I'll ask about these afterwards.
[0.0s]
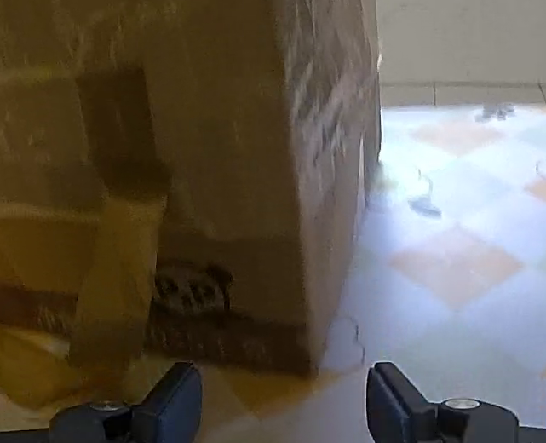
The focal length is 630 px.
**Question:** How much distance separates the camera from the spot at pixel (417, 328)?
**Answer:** About 30 cm.

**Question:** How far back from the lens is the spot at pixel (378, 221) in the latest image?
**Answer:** About 37 cm.

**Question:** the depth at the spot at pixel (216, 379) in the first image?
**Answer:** About 29 cm.

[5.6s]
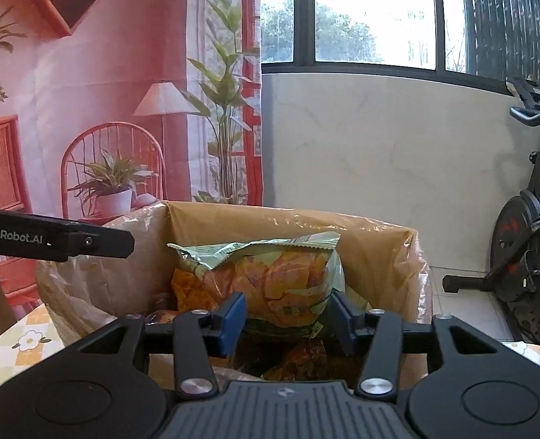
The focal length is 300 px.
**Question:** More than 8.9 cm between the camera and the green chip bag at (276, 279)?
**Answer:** Yes.

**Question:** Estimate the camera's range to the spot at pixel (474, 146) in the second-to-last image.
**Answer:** About 43 cm.

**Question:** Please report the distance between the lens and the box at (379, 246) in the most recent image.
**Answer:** About 27 cm.

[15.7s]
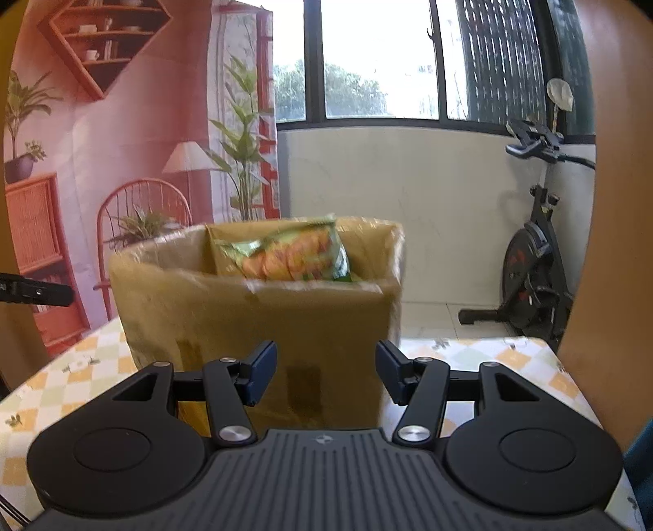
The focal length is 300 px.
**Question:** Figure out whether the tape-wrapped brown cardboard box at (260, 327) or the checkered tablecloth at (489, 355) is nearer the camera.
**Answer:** The tape-wrapped brown cardboard box.

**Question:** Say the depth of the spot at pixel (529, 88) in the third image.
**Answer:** About 128 cm.

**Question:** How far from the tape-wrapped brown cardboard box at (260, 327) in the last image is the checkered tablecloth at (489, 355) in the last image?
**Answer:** About 41 cm.

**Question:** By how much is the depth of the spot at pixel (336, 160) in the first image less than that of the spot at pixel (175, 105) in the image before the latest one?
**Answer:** 79 cm.

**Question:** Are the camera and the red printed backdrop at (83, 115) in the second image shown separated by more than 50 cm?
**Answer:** Yes.

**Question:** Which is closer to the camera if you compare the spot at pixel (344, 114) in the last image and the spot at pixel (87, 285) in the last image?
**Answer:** The spot at pixel (87, 285) in the last image.

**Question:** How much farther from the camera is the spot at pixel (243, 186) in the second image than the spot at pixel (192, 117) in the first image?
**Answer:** 119 cm.

